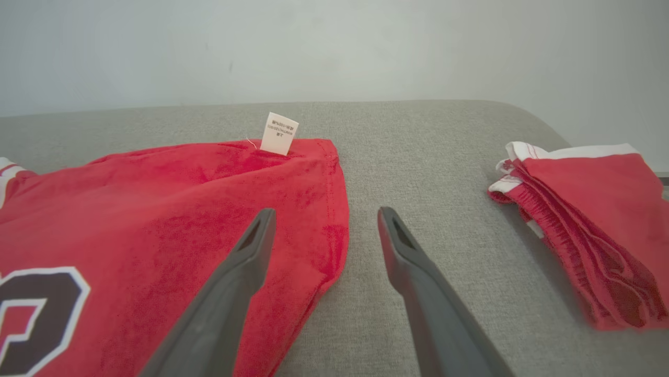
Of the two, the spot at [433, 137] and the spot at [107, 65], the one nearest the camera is the spot at [433, 137].
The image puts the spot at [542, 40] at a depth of seventeen inches.
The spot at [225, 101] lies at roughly twenty inches from the camera.
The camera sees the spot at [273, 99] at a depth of twenty inches.
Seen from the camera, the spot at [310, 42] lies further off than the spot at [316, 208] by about nine inches.
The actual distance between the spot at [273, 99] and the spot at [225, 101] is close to four inches.
